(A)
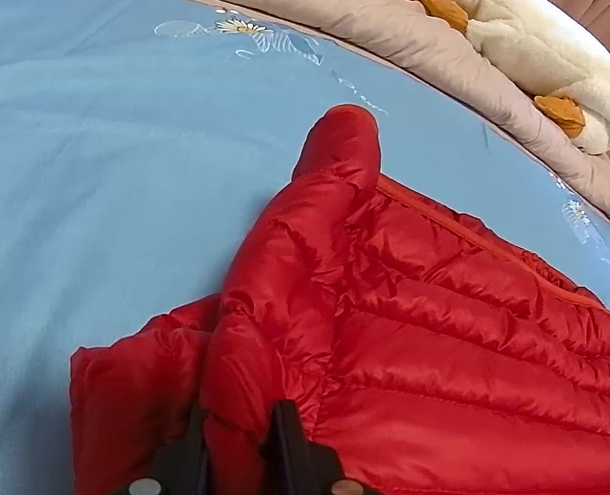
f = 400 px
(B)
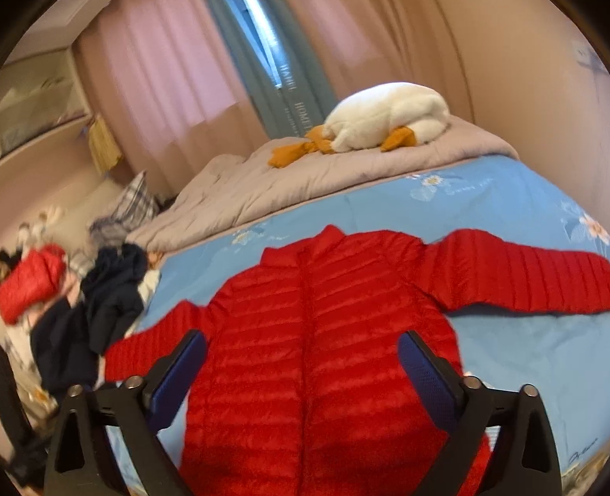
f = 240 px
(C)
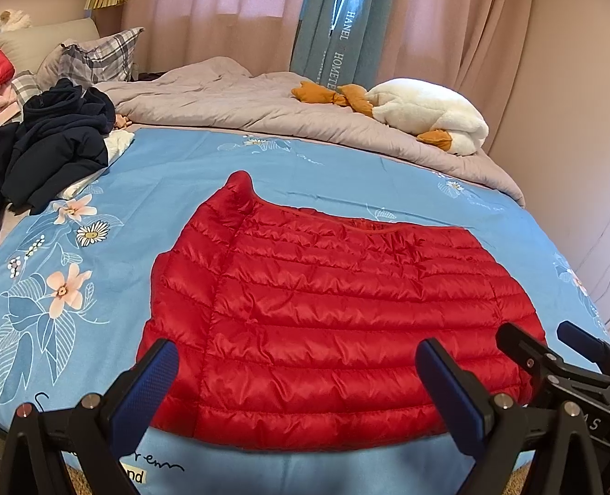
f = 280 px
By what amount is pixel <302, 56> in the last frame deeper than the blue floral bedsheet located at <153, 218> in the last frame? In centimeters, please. around 82.6 centimetres
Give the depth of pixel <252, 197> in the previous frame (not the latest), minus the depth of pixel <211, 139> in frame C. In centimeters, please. 13.1 centimetres
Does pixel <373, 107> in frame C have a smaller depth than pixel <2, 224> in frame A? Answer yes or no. no
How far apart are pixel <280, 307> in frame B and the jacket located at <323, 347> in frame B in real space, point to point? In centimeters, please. around 12.7 centimetres
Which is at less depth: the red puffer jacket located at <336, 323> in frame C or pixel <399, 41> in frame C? the red puffer jacket located at <336, 323> in frame C
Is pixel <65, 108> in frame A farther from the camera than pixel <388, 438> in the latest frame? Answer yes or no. yes
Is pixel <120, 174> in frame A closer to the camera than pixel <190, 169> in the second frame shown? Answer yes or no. yes
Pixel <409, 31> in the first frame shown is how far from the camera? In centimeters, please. around 52.1 centimetres
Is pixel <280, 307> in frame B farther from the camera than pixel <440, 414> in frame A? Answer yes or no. yes
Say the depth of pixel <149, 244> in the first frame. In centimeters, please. around 19.7 centimetres
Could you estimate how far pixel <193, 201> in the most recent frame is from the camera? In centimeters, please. around 44.3 centimetres
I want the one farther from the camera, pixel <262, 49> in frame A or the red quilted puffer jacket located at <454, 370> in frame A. pixel <262, 49> in frame A
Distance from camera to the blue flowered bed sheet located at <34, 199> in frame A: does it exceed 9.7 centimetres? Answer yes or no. yes
